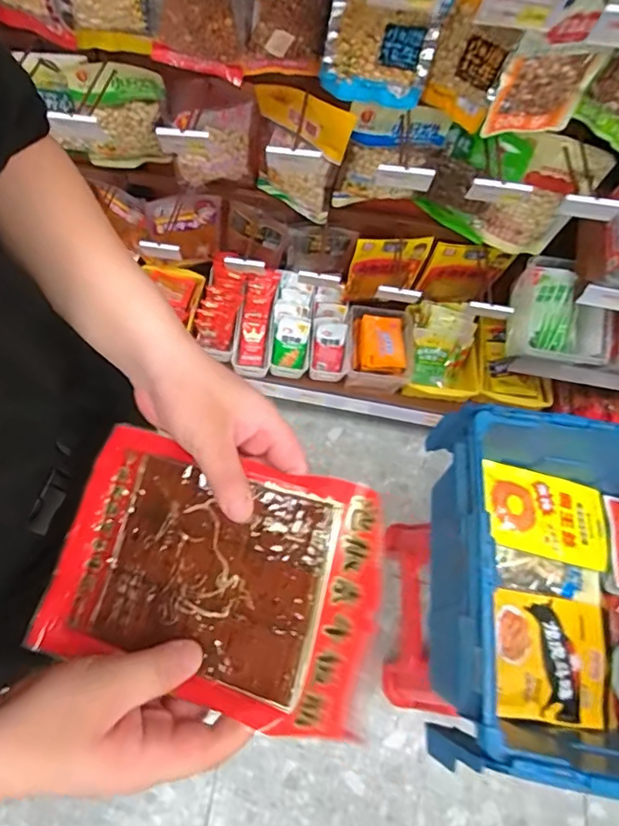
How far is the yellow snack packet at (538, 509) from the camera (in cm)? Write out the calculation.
Edges: (484, 503), (607, 534)
Real size ≈ 20.0 cm
Size in pixels = √((607 - 484)² + (534 - 503)²) = 127 px
Focal length ≈ 520 px
Distance = focal length × real size / size in pixels = 520 × 20.0 / 127 = 81.9 cm
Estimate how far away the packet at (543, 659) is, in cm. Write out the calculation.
Edges: (552, 596), (552, 726)
Real size ≈ 18.5 cm
Size in pixels = 726 - 596 = 130 px
Distance = focal length × real size / size in pixels = 520 × 18.5 / 130 = 74.0 cm
